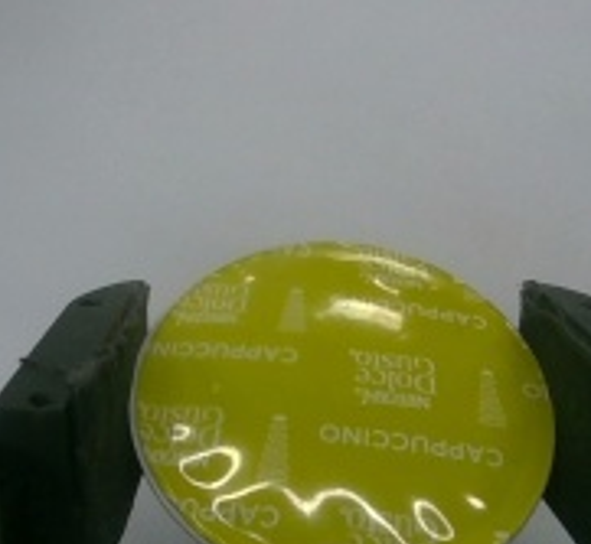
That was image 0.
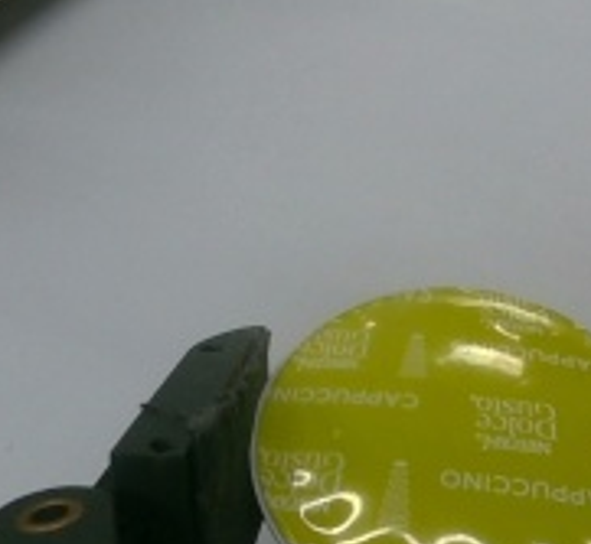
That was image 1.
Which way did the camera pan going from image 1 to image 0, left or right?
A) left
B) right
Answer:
B) right
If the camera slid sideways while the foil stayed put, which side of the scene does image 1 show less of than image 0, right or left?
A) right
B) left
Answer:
A) right
